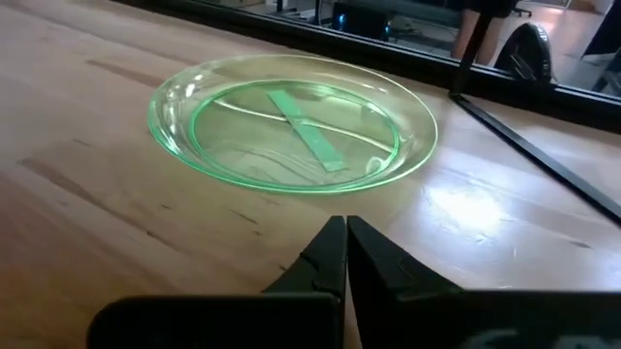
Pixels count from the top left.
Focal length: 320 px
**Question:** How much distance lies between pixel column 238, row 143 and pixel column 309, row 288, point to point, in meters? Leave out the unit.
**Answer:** 0.131

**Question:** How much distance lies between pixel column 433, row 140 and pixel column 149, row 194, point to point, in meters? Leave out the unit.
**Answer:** 0.164

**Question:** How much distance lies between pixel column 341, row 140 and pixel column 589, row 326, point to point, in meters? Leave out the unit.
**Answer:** 0.164

